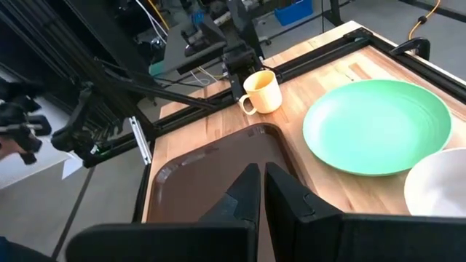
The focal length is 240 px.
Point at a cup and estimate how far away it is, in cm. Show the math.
Location: (266, 98)
Edge pixels: (239, 100), (279, 87)
Apparent span = sqrt((279 - 239)^2 + (100 - 87)^2) = 42 px
Actual span: about 10.9 cm
Depth = focal length * actual span / apparent span = 240 * 10.9 / 42 = 62.3 cm
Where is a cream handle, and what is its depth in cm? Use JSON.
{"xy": [245, 97], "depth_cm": 60.6}
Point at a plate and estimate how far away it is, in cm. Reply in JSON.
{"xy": [377, 124], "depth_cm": 48.0}
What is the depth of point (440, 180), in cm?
34.5
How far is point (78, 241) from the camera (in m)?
0.035
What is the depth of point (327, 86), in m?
0.627
